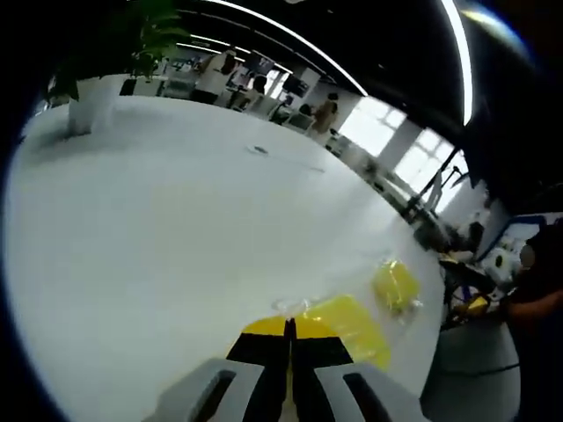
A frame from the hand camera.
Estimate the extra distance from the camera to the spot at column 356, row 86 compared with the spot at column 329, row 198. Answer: 3336 mm.
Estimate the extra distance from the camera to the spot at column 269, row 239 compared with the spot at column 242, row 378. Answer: 176 mm.
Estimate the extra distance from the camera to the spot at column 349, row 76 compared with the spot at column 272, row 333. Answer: 3365 mm.
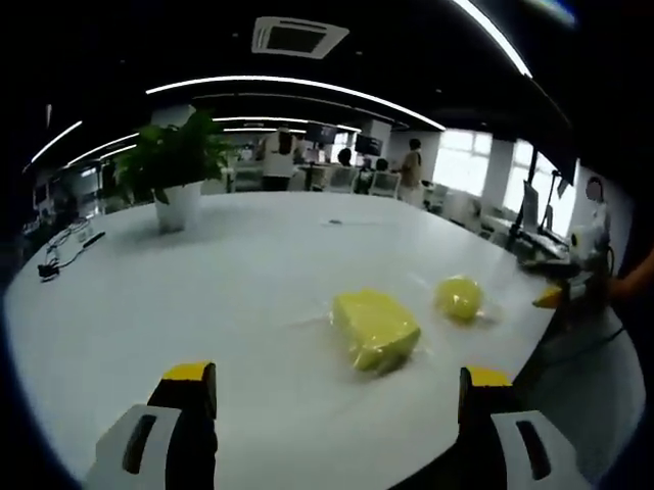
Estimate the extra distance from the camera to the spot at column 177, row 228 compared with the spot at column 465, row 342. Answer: 218 mm.
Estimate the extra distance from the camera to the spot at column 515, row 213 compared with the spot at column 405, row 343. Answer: 2988 mm.
